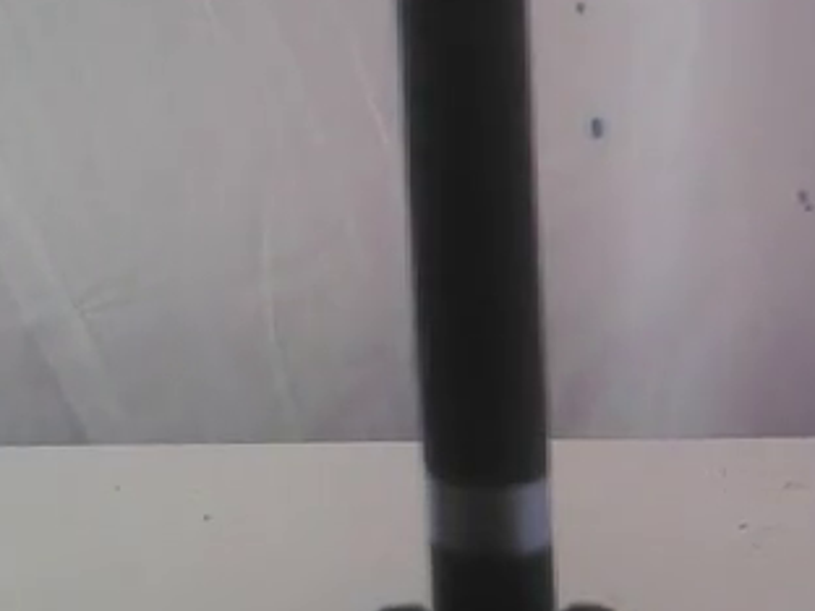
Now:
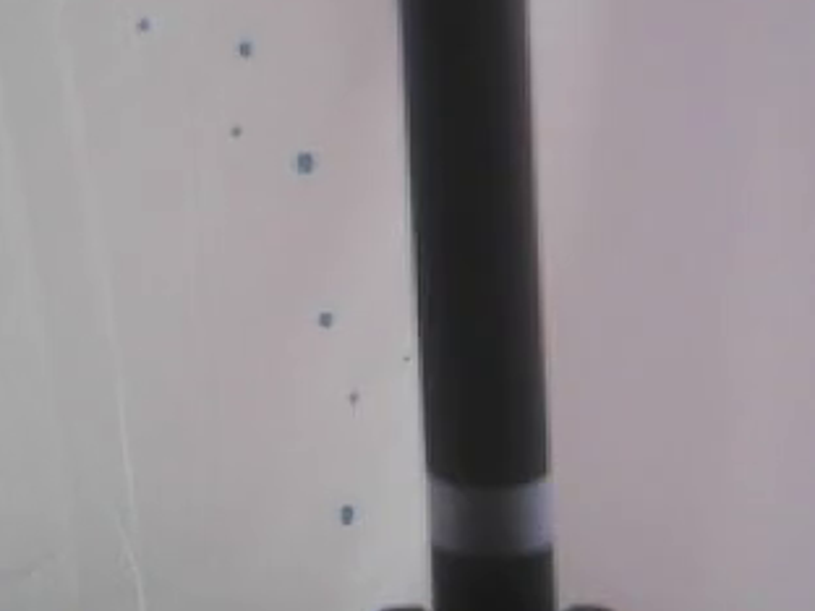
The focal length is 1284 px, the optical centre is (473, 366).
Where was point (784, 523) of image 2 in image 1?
out of view
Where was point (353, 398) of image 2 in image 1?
[582, 7]
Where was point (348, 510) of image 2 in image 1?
[597, 123]
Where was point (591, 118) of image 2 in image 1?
out of view
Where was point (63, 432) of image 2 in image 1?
[319, 110]
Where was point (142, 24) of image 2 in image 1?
out of view
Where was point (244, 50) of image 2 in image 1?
out of view
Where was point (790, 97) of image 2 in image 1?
out of view
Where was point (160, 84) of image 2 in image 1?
out of view
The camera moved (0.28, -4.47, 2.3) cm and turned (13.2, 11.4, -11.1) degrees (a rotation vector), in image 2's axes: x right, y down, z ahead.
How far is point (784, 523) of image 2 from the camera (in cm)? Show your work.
Same point in image 1: out of view, so can't triangulate
Estimated depth: about 59.6 cm
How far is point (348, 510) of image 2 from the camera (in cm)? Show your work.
Same point in image 1: (597, 123)
Lens distortion: small
Without the rotation = (597, 123) rotated by (-13.2, -11.4, 11.1) degrees = (357, 424)
Parallax in y = 424 - 510 = -86 px
Pixels from centre = 424 - 366 = 58 px
Depth = (focal length * move down - pixels from centre * move ahead) / parallax = (1284 * (-4.47) - 58 * 2.3) / (-86) = (-5739.48 - 133.4) / (-86) = -5872.88 / (-86) = 68.3 cm
